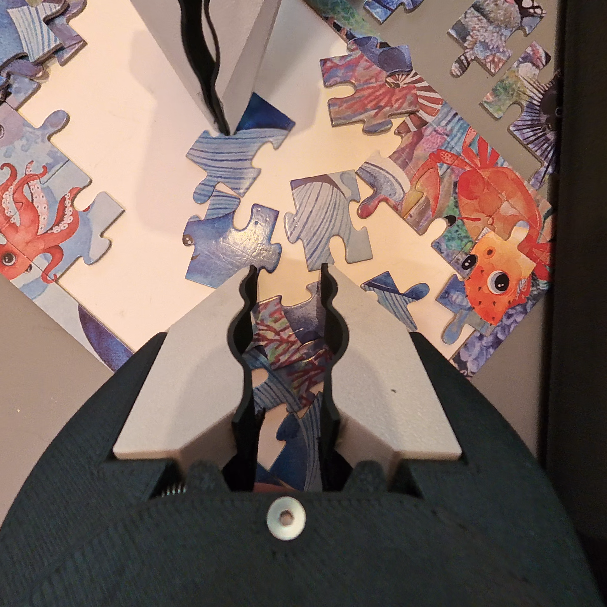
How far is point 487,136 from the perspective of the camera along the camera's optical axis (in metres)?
0.168

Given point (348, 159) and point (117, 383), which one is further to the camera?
point (348, 159)

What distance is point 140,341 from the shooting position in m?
0.144

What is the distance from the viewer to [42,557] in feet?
0.153

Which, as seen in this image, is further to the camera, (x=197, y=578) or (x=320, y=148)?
(x=320, y=148)

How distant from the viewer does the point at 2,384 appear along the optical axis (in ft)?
0.446

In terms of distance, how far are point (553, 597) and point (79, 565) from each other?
0.220 feet

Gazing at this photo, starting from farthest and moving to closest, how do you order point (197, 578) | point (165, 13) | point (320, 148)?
point (320, 148) → point (165, 13) → point (197, 578)

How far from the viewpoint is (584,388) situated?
0.154 m

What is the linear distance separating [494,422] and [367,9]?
197 mm

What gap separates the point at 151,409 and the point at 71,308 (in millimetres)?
104

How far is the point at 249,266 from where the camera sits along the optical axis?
0.444 feet

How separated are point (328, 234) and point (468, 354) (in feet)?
0.307

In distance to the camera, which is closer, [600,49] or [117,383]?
[117,383]

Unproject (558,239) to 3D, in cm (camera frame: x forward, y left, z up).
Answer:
(16.4, -12.8, 3.3)

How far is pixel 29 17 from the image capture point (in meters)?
0.135

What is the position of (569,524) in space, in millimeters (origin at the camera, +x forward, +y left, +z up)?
(54, -44, -36)

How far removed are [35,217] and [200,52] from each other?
0.104 meters

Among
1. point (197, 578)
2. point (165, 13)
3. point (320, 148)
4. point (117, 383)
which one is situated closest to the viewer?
point (197, 578)

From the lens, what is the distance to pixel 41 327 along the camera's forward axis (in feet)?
0.455

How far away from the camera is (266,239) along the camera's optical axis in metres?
0.152

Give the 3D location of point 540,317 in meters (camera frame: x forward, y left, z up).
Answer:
(0.170, -0.123, -0.007)

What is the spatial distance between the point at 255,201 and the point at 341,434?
0.118 m
